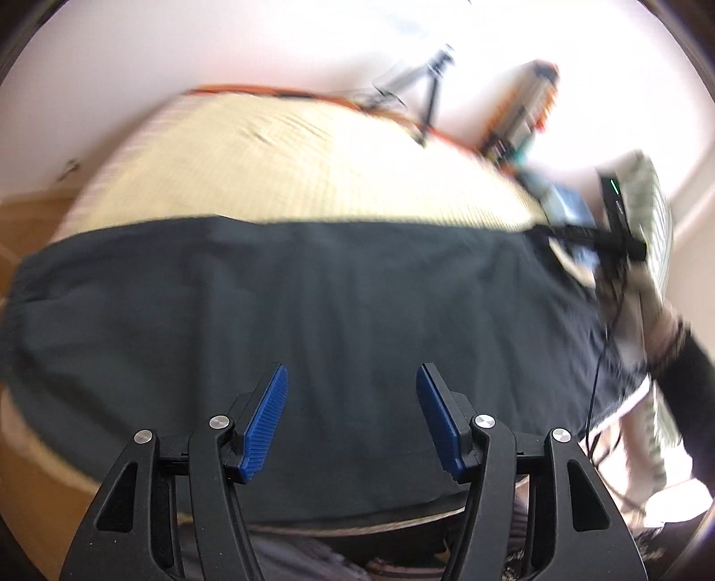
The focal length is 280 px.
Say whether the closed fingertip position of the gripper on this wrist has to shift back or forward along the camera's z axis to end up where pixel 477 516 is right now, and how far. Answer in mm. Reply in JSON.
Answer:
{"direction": "back", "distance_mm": 92}

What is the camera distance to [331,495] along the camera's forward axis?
0.124m

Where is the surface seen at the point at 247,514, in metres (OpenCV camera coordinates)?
(-0.057, 0.116, 0.103)

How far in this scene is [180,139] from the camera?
0.246 m

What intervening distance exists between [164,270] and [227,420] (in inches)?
5.46

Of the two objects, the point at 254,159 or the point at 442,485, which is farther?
the point at 254,159

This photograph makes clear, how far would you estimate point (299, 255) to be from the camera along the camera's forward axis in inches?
7.86

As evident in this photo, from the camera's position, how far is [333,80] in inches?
16.52

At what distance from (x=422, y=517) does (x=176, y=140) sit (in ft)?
1.428

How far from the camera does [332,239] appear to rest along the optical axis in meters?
0.217

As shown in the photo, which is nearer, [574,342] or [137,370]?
[137,370]

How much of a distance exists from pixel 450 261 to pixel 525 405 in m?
0.152

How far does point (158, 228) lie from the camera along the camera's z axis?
6.81 inches

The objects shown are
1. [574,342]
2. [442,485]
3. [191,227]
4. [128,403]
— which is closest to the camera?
[128,403]

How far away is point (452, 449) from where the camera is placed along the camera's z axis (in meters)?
0.067

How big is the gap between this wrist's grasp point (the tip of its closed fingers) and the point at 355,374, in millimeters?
39

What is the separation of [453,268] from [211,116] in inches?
14.67

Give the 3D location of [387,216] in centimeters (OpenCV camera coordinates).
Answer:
(3.3, -7.8, 26.4)

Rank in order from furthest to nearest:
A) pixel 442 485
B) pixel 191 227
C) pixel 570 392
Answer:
pixel 570 392
pixel 191 227
pixel 442 485

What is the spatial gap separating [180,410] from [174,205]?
0.567 feet

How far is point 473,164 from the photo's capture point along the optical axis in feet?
1.481

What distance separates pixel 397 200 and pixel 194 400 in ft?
0.867

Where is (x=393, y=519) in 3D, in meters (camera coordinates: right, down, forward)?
(0.024, 0.137, 0.124)

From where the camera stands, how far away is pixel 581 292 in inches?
12.72

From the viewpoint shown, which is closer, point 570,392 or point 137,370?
point 137,370

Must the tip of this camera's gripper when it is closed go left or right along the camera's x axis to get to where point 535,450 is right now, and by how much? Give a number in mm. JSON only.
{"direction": "right", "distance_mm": 55}

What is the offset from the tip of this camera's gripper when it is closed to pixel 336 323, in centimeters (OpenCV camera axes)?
(-1.1, -1.5, 5.1)
